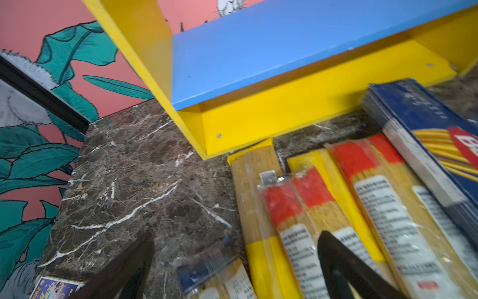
Q: lateral offset of the slim blue-ended pack @ (432, 136) from the end effector's fingertips.
[a] left 8.4 inches
[b] right 8.4 inches

b

if the hand moves 3 inches straight ahead, does it still fall short of the slim blue-ended pack @ (432, 136)
[a] No
[b] Yes

b

